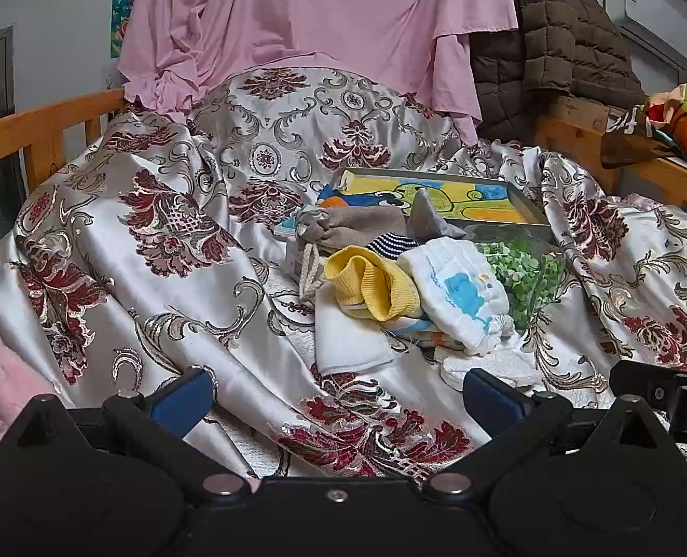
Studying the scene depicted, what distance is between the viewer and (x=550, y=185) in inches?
25.32

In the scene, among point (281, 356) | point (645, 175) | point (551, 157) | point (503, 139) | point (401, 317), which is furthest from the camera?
point (503, 139)

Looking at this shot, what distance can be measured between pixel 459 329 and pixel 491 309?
7.2 centimetres

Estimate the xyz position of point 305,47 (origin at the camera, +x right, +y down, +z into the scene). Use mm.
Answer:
(-114, -703, 1027)

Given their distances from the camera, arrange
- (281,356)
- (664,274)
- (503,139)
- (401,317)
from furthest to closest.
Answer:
(503,139)
(664,274)
(401,317)
(281,356)

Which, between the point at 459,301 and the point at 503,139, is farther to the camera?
the point at 503,139

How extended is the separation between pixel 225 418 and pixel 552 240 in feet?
1.686

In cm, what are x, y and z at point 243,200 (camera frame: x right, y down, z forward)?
(-15.4, -12.0, 57.7)

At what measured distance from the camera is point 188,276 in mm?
325

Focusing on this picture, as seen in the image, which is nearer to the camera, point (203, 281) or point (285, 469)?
point (285, 469)

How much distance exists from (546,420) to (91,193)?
1.469ft

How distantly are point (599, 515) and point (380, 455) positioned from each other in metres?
0.184

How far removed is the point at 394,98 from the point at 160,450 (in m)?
0.934

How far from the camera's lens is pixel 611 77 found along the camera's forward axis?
78.3cm

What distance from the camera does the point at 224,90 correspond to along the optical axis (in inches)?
32.21

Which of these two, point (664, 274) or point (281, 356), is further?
point (664, 274)

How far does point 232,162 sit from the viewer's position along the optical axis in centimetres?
68.3

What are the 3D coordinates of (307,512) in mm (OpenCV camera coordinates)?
(-6, 37, 54)

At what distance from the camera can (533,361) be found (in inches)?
12.94

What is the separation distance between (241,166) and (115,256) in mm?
446

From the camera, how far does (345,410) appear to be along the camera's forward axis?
23.7 centimetres

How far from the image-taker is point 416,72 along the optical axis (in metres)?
1.079

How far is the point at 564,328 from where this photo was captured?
0.361 meters
